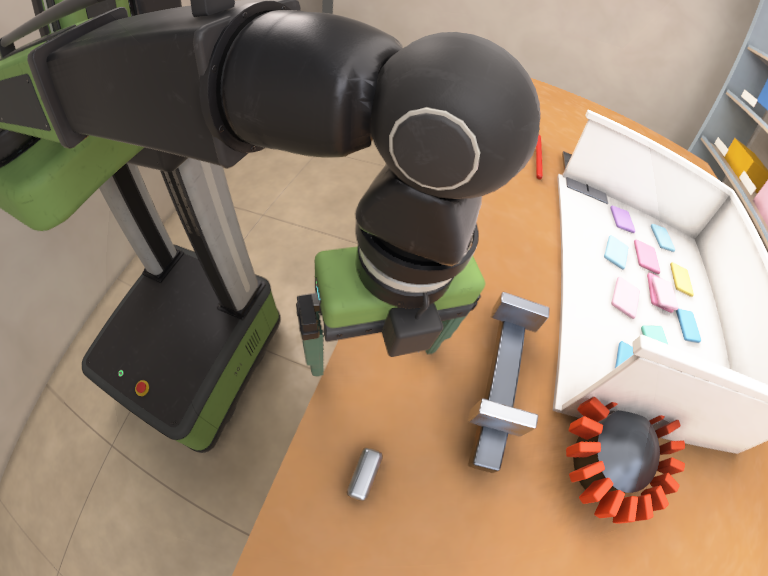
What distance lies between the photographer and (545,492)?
287 mm

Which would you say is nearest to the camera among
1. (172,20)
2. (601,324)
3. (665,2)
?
(172,20)

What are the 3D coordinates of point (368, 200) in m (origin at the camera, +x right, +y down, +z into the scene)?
(-0.007, -0.039, 0.157)

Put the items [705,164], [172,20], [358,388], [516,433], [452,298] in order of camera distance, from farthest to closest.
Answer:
[705,164], [358,388], [516,433], [452,298], [172,20]

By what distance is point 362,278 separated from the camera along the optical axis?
213mm

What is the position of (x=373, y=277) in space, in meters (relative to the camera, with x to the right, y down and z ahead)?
(-0.006, -0.006, 0.203)

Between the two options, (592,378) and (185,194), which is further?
(185,194)

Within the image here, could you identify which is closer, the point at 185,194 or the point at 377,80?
the point at 377,80

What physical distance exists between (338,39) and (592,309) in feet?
1.44

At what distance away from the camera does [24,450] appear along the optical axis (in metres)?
0.79

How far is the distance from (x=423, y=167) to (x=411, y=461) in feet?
0.90

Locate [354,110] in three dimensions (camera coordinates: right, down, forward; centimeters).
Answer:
(-1.1, -6.7, 12.2)

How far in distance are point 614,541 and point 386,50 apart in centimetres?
45.6

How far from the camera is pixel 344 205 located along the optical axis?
1.67 meters

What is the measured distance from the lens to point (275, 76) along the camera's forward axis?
117mm

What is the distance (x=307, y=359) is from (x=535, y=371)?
249 mm

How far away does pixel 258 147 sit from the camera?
0.17 meters

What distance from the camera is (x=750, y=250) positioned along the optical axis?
0.37m

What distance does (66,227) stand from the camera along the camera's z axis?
3.146ft

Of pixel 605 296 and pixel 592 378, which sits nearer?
pixel 592 378

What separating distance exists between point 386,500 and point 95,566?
128.0 cm

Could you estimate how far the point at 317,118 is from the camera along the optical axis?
0.402ft

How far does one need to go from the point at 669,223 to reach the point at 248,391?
1.28 m
